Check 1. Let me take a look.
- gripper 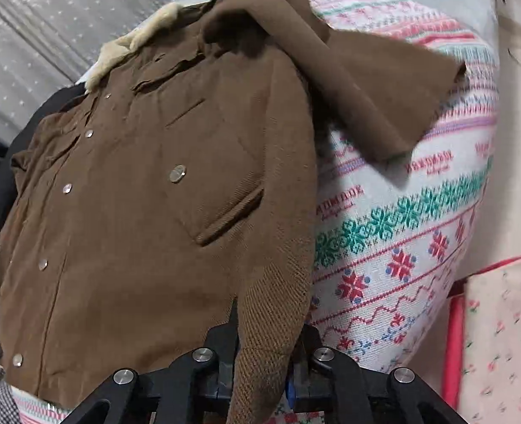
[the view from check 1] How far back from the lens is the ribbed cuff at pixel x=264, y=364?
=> 7 cm.
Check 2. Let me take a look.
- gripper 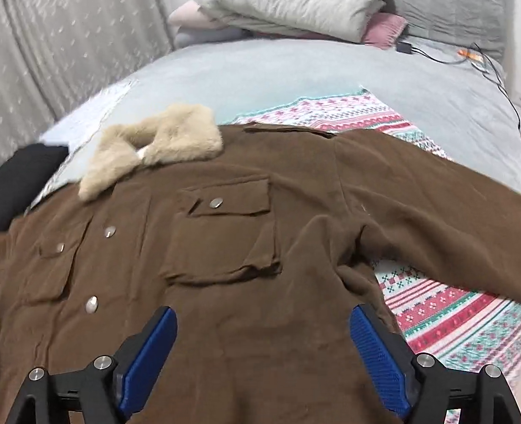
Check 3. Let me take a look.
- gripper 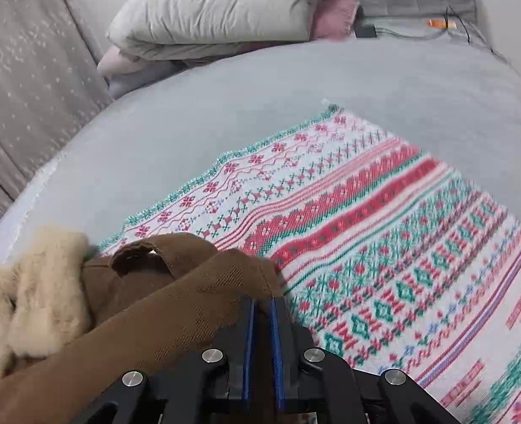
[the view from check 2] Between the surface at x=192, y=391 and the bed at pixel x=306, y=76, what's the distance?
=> 71 cm.
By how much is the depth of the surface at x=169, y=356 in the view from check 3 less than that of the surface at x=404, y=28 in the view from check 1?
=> 14 cm.
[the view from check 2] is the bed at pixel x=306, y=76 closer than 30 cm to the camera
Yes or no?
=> No.
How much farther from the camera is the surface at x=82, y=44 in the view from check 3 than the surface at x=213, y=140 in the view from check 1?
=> 142 cm.
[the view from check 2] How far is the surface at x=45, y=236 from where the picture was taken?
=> 33 cm.
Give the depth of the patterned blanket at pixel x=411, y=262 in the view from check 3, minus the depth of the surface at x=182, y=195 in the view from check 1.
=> -4 cm.
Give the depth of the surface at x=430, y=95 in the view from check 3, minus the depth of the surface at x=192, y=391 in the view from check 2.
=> 10 cm.
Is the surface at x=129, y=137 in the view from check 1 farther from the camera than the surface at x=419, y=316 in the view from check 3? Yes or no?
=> Yes.
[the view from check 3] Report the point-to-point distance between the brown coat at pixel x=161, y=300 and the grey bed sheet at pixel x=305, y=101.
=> 32 cm.
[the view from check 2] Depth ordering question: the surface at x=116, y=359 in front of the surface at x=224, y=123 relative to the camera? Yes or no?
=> Yes.
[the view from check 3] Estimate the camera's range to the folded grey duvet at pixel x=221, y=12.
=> 69 cm.
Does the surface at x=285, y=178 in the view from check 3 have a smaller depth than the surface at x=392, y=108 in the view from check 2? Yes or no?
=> Yes.
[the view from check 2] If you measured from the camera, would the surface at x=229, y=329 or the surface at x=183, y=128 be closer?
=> The surface at x=229, y=329.
